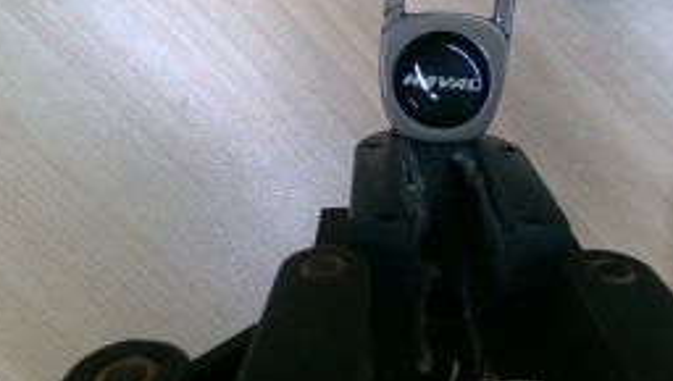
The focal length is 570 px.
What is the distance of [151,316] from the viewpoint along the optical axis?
0.17 meters

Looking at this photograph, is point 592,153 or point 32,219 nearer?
point 592,153

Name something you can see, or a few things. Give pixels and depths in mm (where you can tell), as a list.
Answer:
- keyring (450, 17)
- wooden table (98, 43): 152 mm

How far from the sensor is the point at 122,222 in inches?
6.38

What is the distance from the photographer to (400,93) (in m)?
0.08

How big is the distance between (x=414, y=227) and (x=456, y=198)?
1.4cm

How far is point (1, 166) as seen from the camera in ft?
0.53

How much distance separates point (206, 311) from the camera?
16.5 cm

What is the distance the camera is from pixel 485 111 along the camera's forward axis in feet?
0.27

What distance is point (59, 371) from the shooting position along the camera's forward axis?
0.17 m

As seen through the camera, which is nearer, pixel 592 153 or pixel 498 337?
pixel 498 337

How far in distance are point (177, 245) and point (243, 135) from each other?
0.04 meters

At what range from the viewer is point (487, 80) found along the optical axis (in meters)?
0.08

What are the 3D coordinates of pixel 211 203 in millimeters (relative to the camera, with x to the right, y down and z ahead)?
(-33, 3, 158)

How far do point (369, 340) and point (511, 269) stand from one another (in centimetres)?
2.3

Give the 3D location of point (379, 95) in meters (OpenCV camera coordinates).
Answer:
(0.011, -0.024, 0.146)

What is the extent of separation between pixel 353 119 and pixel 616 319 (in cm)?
9.6

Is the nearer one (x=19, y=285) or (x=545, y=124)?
(x=545, y=124)
